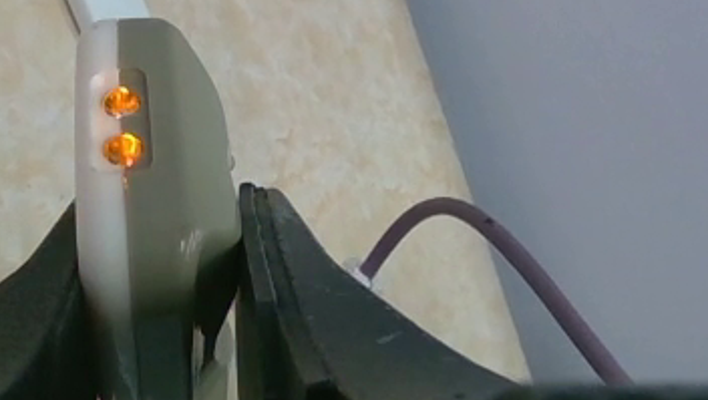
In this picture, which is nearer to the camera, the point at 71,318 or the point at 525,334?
the point at 71,318

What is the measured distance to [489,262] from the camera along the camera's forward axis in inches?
34.89

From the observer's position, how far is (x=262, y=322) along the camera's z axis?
10.3cm

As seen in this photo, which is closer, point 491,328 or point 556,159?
point 491,328

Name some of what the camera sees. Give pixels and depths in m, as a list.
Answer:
- grey remote control (153, 117): 0.115 m

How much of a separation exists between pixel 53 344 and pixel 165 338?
0.027 m

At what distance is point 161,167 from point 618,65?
0.827m

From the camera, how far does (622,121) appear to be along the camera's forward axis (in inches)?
34.80

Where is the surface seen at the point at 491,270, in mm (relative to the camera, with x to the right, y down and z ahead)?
(125, 64, 882)

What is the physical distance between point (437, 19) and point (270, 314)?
2.937 ft

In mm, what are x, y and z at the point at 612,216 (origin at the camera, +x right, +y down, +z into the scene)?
(239, 12, 897)

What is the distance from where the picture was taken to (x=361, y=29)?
81.0 cm

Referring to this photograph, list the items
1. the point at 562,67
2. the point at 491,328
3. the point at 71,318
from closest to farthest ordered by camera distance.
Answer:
the point at 71,318 → the point at 491,328 → the point at 562,67

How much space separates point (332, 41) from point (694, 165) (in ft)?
1.154

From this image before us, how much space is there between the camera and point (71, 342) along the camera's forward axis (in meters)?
0.096

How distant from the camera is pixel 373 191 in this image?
73.7cm

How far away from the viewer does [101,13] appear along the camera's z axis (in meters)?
0.492

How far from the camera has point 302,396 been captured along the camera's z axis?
0.261ft
